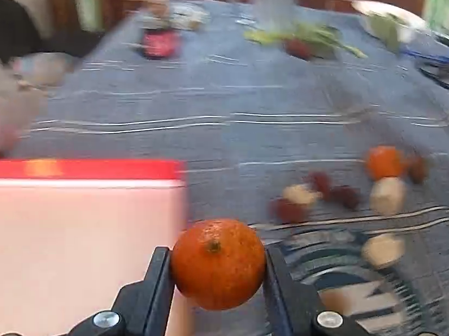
Someone wants to drag the small orange near x=383, y=161 to the large orange near x=216, y=259. Do they drag it right or left in the picture? left
As seen in the frame, should the large orange near x=216, y=259 be carried up or down to reach the small orange near x=383, y=161? up
In the robot's view, is the large orange near x=216, y=259 wider than 17 mm? yes
Which way, closer to the camera or farther from it, must the small orange near x=383, y=161 be carried to arrive at the large orange near x=216, y=259? closer
